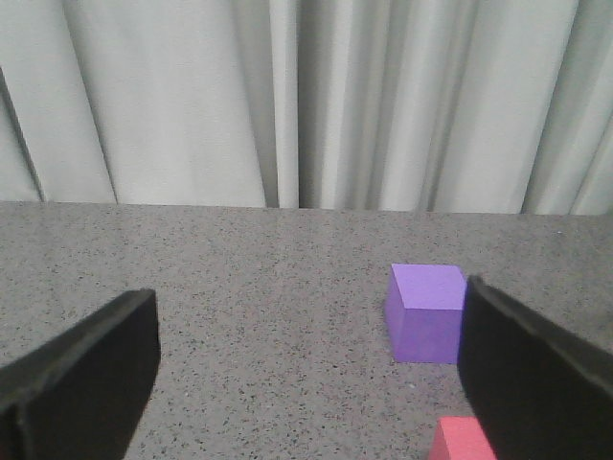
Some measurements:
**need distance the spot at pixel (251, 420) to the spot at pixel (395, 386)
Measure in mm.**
117

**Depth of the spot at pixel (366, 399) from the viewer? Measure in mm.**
368

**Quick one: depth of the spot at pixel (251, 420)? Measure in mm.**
349

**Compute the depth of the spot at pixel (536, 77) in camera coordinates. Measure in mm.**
558

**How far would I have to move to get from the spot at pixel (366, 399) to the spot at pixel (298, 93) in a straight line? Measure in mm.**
376

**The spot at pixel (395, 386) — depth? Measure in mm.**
379

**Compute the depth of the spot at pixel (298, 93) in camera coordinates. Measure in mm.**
595

